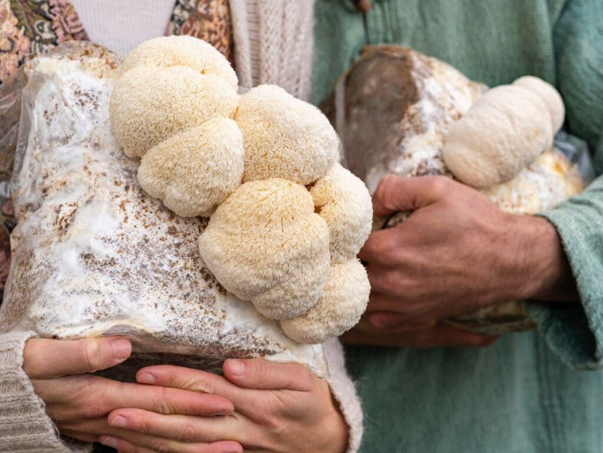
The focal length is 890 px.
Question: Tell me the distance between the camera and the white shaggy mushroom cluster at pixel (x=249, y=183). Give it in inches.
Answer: 19.6 in

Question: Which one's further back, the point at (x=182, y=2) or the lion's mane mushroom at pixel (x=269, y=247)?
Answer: the point at (x=182, y=2)

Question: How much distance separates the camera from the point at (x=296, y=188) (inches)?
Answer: 19.7 in

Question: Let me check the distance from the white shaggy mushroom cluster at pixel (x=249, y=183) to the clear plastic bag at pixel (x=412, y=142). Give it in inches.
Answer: 7.8 in

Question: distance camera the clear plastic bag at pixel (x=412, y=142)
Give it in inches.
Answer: 25.9 in

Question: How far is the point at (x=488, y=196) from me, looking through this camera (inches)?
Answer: 26.6 in

